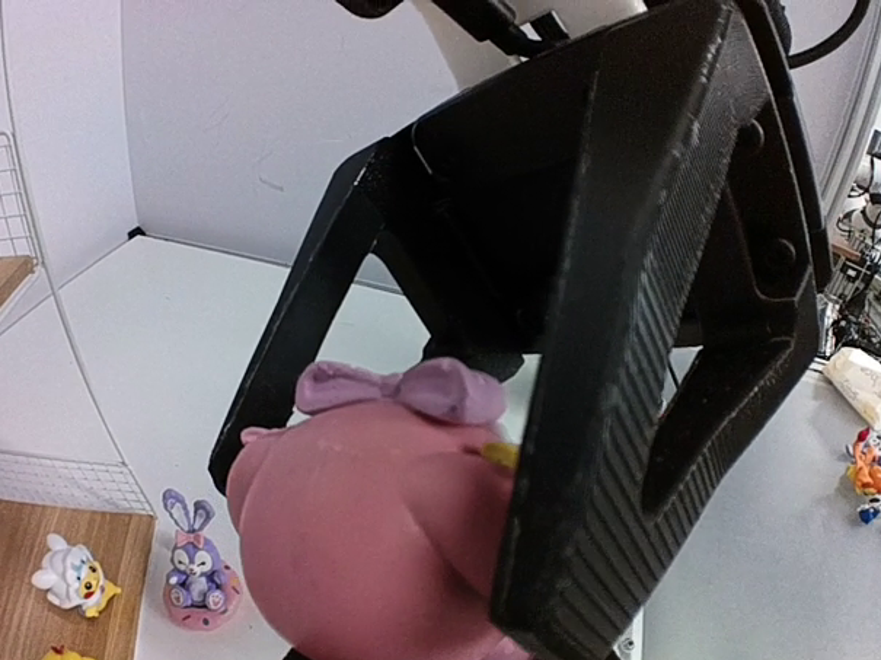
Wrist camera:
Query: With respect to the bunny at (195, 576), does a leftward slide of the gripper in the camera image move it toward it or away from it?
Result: Toward it
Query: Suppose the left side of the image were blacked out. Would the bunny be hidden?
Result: Yes
